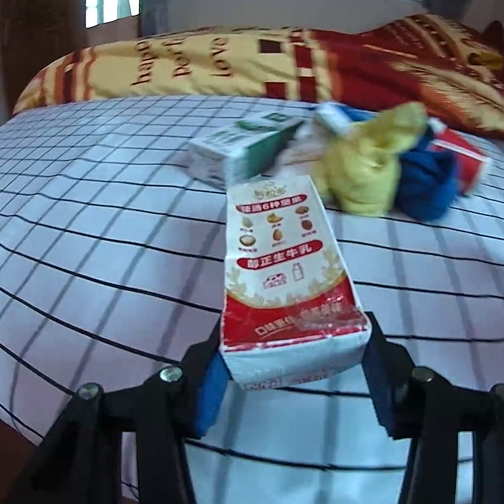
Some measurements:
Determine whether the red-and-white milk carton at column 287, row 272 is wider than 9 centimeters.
Nope.

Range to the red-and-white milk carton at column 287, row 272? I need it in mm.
Roughly 110 millimeters from the viewpoint.

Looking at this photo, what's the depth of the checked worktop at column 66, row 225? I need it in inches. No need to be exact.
That's 8 inches.

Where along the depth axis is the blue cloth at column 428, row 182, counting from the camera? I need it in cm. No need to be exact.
The depth is 22 centimeters.

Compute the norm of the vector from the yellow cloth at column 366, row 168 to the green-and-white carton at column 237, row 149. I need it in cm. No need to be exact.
Somewhere around 11 centimeters.

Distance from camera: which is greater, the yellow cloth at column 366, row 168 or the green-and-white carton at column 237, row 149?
The green-and-white carton sits farther back.

